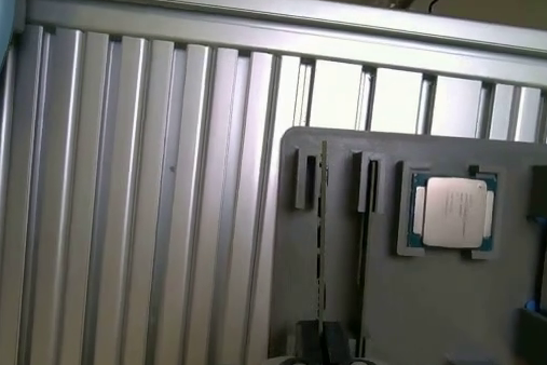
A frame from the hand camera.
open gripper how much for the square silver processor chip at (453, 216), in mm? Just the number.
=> 38
